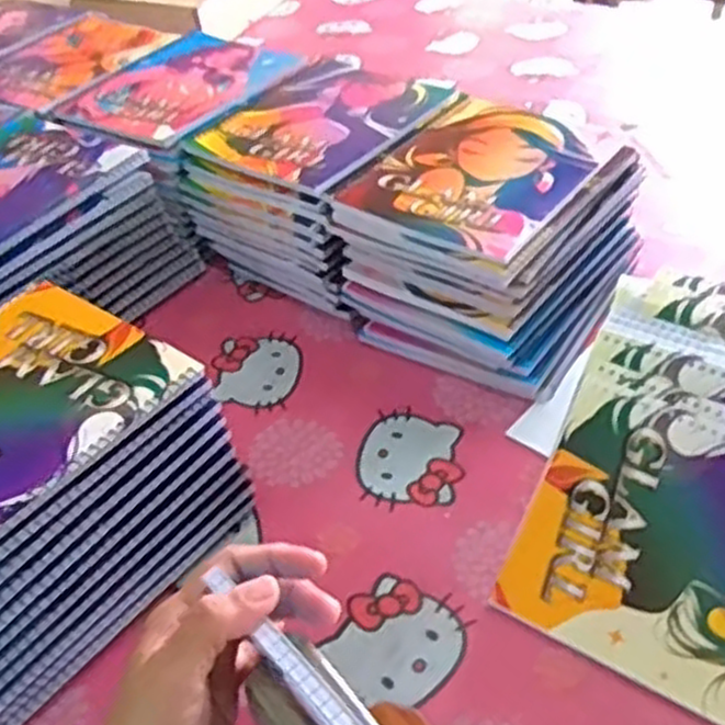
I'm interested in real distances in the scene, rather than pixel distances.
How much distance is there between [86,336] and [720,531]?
37.9 cm

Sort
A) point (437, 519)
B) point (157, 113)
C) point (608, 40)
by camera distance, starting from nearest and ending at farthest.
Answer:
point (437, 519) → point (157, 113) → point (608, 40)

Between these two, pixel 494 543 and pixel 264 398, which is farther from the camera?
pixel 264 398

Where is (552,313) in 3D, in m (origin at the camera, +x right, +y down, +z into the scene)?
(0.139, -0.036, 0.613)

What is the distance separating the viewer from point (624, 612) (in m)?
0.462

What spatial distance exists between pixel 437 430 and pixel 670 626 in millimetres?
211

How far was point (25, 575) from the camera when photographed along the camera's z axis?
1.382 feet

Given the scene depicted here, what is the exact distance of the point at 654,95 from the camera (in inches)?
41.27

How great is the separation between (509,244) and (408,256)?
0.081m

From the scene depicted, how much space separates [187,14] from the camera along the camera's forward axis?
1.155 meters

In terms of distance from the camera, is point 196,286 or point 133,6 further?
point 133,6

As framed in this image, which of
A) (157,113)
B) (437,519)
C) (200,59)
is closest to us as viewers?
(437,519)

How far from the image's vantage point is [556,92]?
1.030m

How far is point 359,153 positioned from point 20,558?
1.347ft

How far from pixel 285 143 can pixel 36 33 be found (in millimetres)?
430

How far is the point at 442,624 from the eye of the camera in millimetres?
489

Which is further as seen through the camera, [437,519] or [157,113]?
[157,113]

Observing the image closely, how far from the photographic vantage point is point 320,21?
128.3 centimetres

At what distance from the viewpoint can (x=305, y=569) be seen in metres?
0.359

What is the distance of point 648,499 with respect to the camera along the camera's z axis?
476 millimetres

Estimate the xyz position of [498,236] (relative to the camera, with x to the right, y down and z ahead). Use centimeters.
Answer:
(9.2, -8.5, 56.7)

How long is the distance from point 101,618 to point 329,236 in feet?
1.063

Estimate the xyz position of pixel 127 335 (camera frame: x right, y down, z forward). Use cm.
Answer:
(-13.8, -1.6, 49.1)
